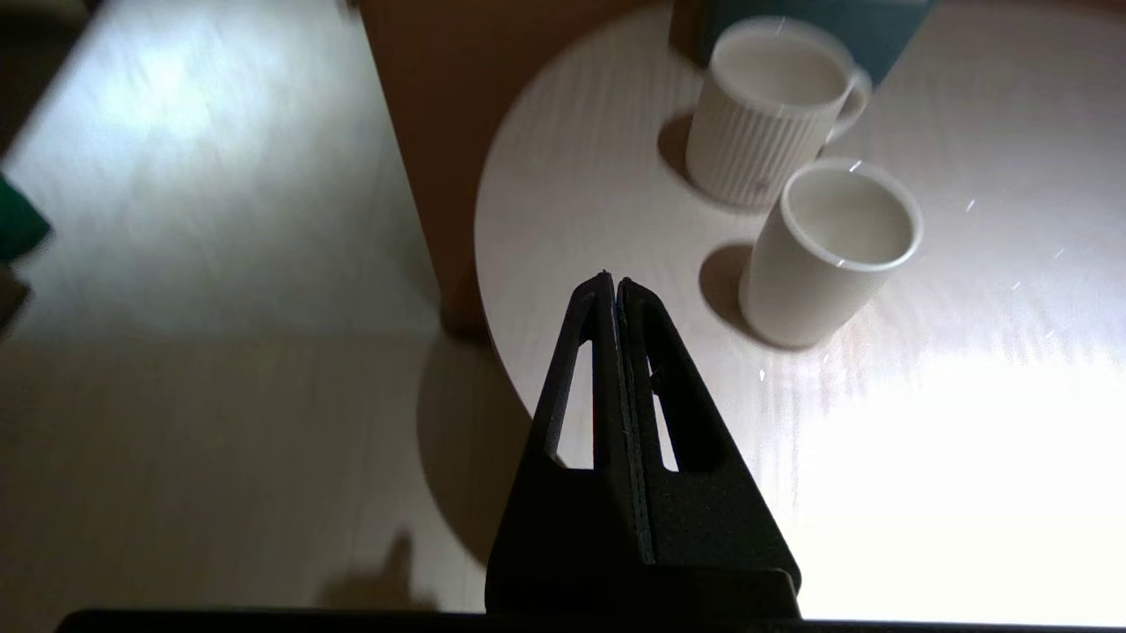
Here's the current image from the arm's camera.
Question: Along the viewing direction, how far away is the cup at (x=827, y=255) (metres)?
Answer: Depth: 0.295 m.

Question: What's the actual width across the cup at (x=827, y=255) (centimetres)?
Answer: About 7.4 cm, judging by the image.

